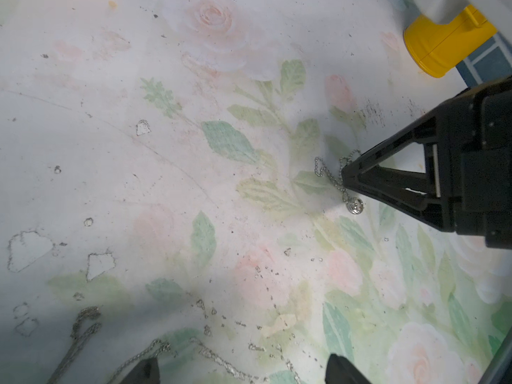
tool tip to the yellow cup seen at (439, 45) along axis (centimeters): 33
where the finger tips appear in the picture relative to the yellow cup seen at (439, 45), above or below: below
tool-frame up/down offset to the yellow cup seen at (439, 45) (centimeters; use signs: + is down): -15
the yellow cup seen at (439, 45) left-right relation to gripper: right
